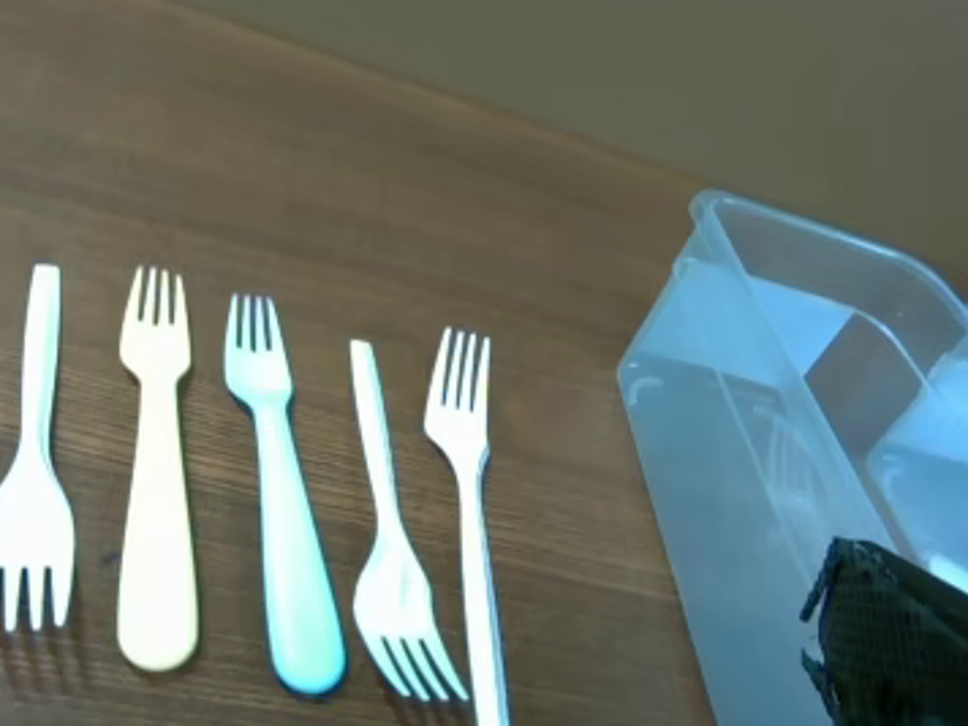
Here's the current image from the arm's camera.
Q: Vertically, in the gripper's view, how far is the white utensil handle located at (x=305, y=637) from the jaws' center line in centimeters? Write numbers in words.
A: fourteen centimetres down
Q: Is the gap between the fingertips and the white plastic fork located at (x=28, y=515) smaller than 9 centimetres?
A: nope
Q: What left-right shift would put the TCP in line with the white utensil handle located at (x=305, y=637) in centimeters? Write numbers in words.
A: three centimetres left
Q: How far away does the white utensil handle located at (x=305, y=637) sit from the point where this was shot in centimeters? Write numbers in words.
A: twenty-six centimetres
